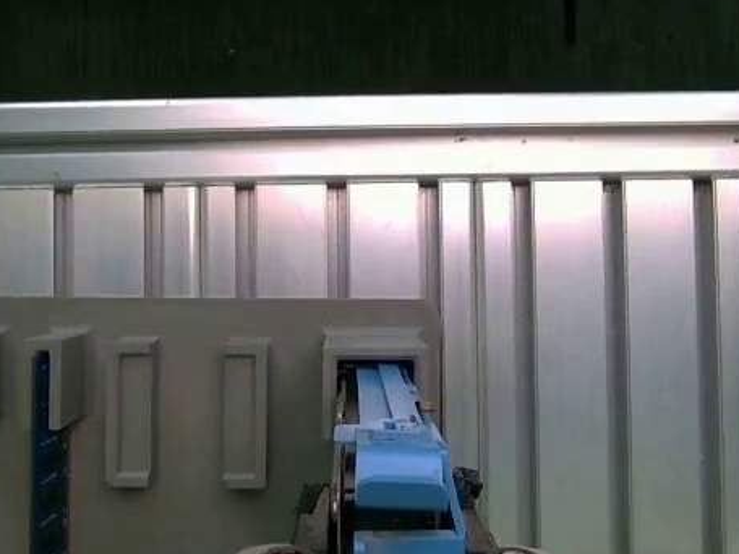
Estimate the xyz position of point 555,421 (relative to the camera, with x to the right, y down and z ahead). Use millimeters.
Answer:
(80, 62, 282)

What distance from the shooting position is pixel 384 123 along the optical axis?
0.898 ft

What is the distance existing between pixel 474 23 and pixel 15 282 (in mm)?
983

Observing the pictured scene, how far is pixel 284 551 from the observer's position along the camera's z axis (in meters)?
0.116

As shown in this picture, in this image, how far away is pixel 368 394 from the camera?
19.1 centimetres

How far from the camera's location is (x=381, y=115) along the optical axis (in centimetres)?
27.4

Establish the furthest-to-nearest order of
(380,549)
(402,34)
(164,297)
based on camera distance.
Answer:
(402,34), (164,297), (380,549)

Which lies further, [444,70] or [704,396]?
[444,70]

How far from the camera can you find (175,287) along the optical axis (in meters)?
0.272

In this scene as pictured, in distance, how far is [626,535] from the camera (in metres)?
0.285

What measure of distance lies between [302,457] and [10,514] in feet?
0.410

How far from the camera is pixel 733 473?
0.936 feet

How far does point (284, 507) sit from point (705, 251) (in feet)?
0.693

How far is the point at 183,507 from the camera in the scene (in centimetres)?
26.7

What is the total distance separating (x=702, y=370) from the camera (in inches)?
11.18

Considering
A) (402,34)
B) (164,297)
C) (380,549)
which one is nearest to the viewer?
(380,549)

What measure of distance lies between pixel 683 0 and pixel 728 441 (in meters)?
1.063

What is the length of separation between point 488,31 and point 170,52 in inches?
21.58

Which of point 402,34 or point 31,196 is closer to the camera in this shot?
point 31,196

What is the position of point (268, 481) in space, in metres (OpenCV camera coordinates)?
(-0.042, 0.084, 0.268)

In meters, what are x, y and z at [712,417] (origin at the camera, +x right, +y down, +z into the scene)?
(0.148, 0.060, 0.285)

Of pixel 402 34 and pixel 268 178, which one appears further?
pixel 402 34

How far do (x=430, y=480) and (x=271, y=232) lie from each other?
17.0 cm
